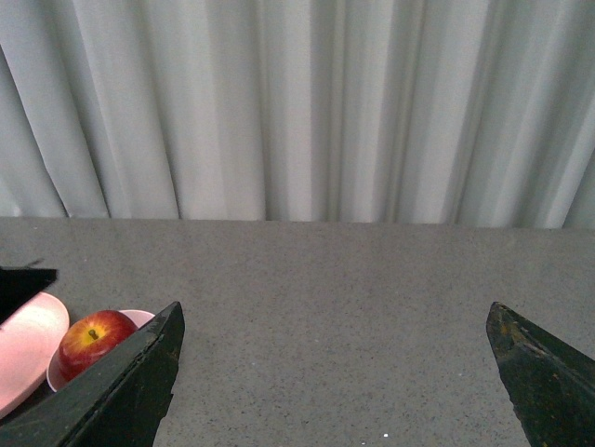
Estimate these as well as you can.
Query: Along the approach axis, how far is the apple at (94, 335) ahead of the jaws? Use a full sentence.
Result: The along-axis distance from the fingertips to the apple at (94, 335) works out to 179 millimetres.
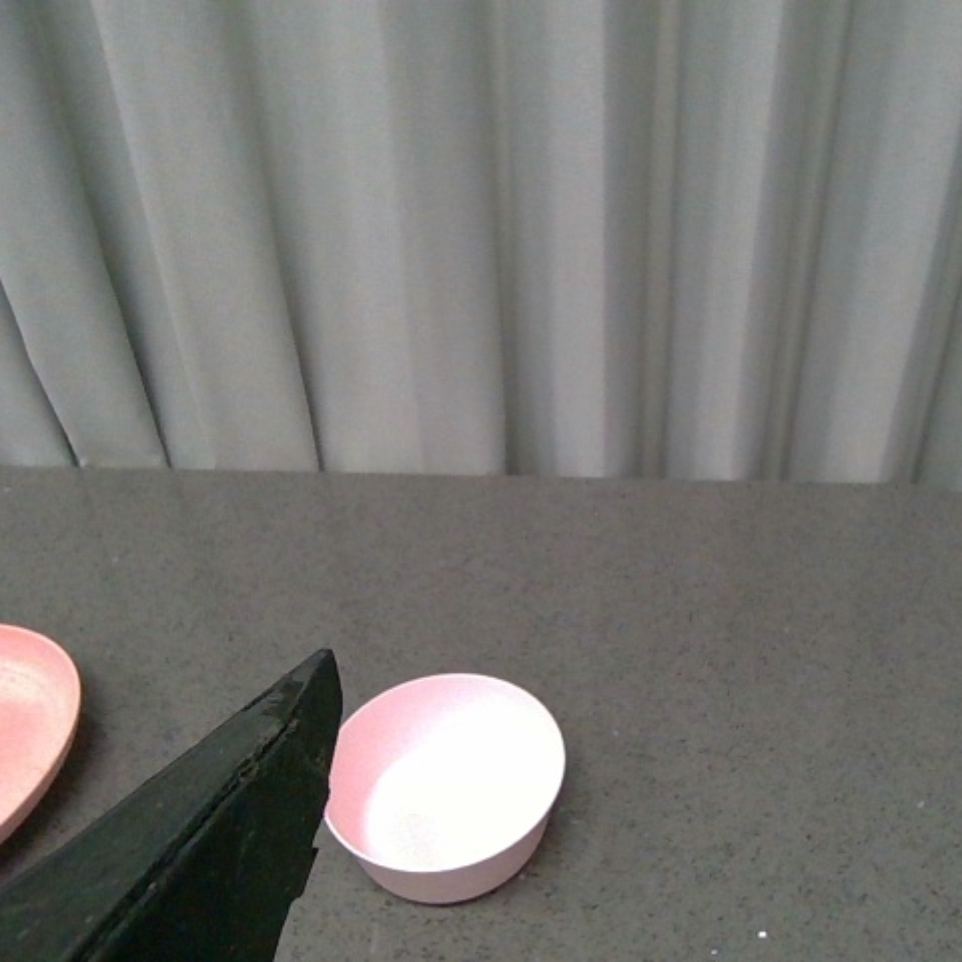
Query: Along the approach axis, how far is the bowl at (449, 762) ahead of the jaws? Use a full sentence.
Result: The along-axis distance from the fingertips to the bowl at (449, 762) works out to 234 millimetres.
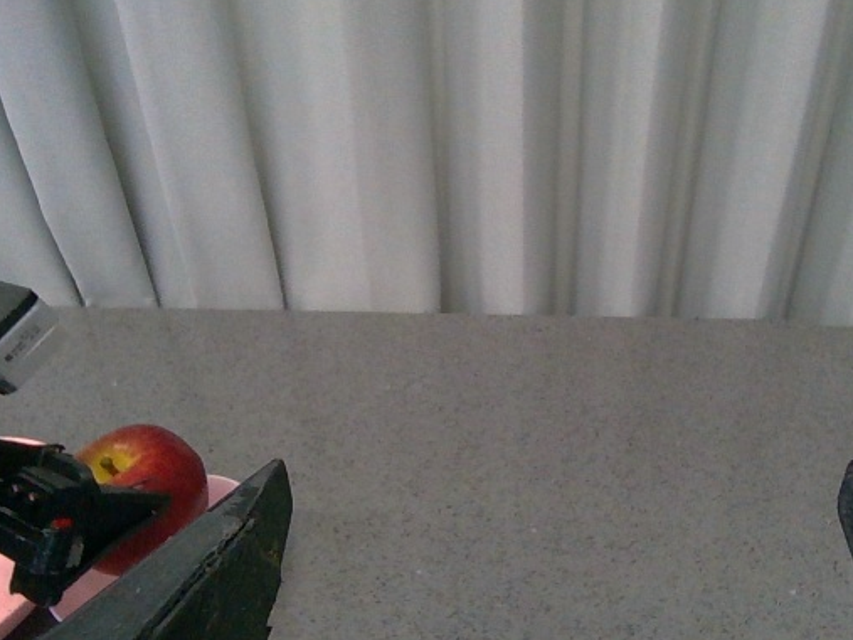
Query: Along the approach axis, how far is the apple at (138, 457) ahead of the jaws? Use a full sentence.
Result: The along-axis distance from the fingertips to the apple at (138, 457) works out to 208 millimetres.
